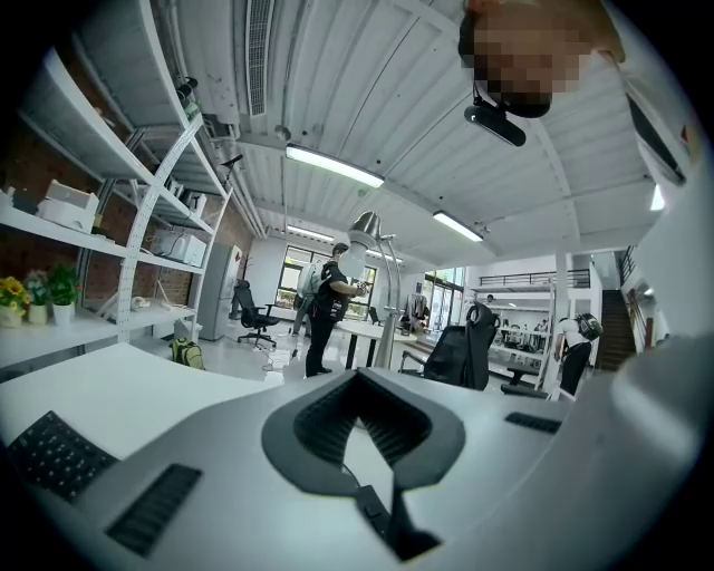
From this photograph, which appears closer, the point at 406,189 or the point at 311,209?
the point at 406,189

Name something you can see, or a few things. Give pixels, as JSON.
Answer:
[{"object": "keyboard", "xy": [50, 453]}]

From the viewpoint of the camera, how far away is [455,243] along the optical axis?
373.7cm

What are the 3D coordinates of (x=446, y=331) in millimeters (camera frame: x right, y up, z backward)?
(644, -340, -1134)

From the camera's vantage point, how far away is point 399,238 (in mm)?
4238

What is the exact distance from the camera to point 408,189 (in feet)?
7.804

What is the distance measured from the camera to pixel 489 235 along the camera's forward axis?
9.753ft

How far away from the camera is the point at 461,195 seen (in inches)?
86.07

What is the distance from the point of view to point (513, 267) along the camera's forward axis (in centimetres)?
377.6

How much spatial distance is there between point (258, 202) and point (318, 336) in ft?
11.201

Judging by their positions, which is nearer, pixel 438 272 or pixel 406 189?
pixel 406 189

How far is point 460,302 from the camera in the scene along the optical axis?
179.42 inches

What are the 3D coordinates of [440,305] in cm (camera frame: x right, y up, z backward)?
(231.7, -55.5, -453.2)

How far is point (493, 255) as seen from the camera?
3.587m

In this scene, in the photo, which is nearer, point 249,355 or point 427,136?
point 427,136

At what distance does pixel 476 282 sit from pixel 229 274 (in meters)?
5.861

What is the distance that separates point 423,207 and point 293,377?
3.060 metres

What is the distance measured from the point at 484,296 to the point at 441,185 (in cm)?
347.9
